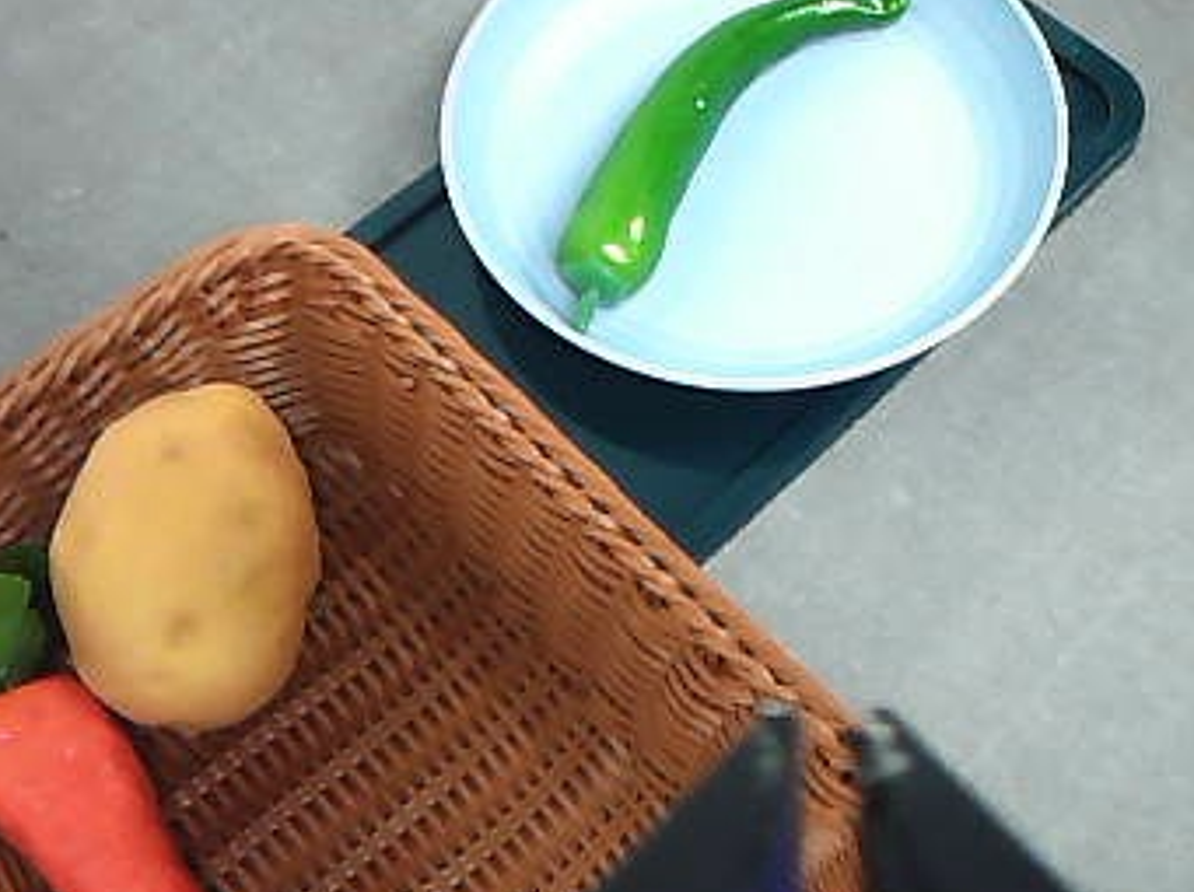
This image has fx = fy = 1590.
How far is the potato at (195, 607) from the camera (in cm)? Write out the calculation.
Physical size ≈ 8.7 cm
Endpoints: (150, 400), (222, 725)
Apparent size = √((222 - 150)² + (725 - 400)²) = 333 px
Depth = focal length × physical size / apparent size = 1590 × 8.7 / 333 = 41.5 cm
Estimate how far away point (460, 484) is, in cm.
44.0
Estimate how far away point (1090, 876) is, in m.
0.431
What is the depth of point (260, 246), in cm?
44.5
